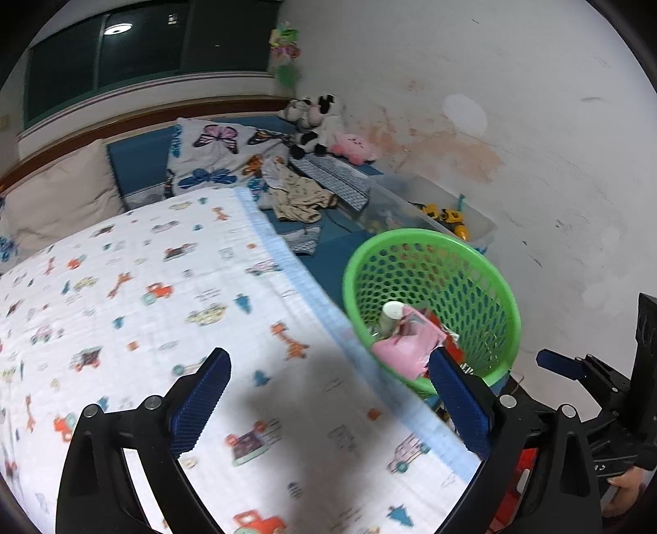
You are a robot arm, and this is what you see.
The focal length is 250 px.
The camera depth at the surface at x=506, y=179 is 26.6 inches.
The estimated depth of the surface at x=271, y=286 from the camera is 12.5 inches.
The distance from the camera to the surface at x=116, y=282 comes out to 10.5 inches.
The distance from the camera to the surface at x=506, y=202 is 27.8 inches.
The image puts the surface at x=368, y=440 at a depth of 7.8 inches.
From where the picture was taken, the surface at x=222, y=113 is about 44.7 inches away.
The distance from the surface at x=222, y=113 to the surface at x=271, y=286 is 54.0 inches.
